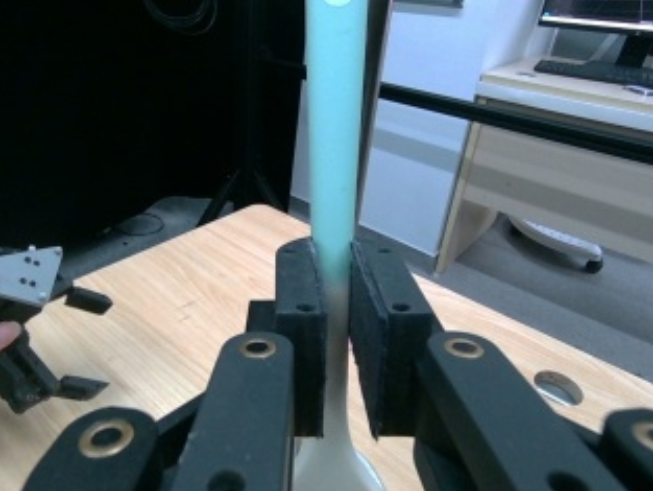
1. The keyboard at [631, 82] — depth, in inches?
55.6 in.
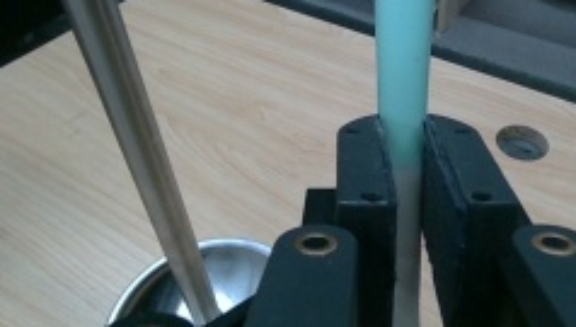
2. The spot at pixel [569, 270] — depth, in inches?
2.4 in.
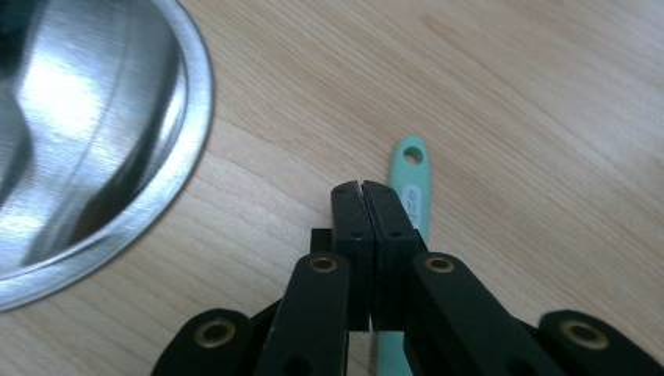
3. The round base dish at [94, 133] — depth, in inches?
4.7 in.
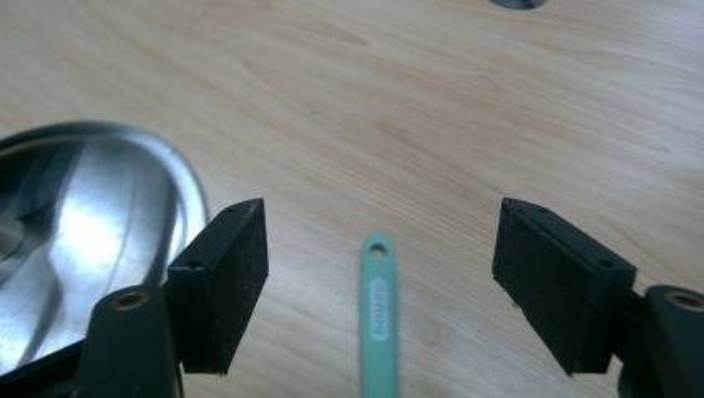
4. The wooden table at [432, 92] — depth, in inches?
8.1 in.
